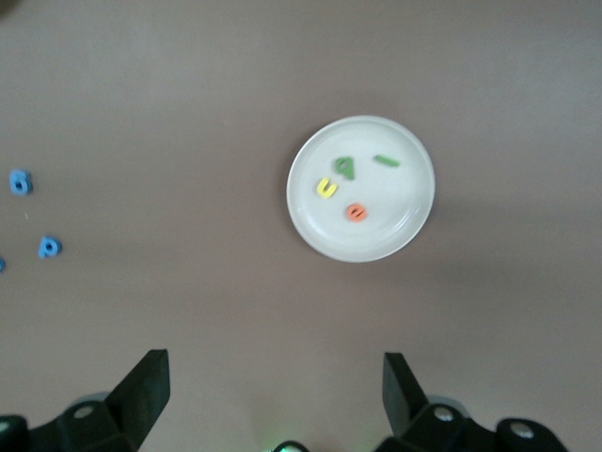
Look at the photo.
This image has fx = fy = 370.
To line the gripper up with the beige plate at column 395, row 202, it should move 5.7 inches to the right and 2.1 inches up.
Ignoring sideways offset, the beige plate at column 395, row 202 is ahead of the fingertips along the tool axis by 14.0 inches.
